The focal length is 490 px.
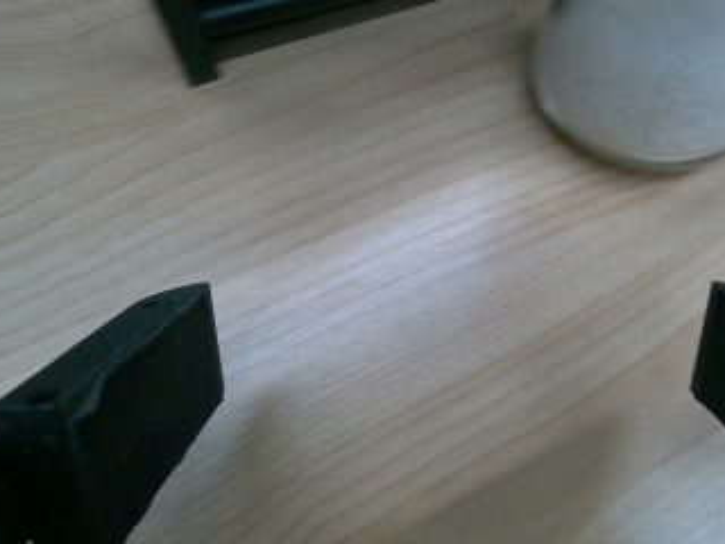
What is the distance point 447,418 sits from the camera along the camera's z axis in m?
0.136

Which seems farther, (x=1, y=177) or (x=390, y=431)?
(x=1, y=177)

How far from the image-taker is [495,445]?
0.435 feet

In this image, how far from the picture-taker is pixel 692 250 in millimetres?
159

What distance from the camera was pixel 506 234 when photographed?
0.540 ft

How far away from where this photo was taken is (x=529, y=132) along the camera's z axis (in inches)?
7.29

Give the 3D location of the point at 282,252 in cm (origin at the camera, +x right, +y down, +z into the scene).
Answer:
(-2.6, -0.6, 16.3)

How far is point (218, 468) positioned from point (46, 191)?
114 mm

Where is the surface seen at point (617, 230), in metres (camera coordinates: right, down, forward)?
(0.089, -0.015, 0.164)

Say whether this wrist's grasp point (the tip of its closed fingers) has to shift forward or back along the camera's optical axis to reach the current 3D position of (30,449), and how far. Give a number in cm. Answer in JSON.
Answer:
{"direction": "back", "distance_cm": 5.1}

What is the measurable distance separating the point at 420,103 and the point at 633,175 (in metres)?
0.086

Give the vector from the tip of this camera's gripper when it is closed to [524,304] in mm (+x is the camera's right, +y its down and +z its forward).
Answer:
(31, 3, 40)

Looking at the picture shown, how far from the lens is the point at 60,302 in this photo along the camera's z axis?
15.6cm

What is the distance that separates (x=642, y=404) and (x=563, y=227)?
0.205 feet

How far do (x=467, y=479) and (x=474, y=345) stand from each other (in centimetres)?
3.8

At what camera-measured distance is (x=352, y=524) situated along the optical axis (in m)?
0.126

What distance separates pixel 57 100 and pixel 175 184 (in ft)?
0.212

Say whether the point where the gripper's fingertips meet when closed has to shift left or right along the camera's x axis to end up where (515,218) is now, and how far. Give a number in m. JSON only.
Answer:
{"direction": "right", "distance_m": 0.033}

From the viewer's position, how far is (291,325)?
5.93 inches

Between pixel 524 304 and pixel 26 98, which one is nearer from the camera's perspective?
pixel 524 304

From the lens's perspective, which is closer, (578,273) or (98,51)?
(578,273)

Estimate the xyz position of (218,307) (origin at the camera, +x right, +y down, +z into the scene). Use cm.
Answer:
(-4.4, 1.1, 15.6)

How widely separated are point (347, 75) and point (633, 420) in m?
0.162

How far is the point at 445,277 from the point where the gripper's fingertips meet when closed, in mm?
46

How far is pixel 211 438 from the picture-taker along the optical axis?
137mm
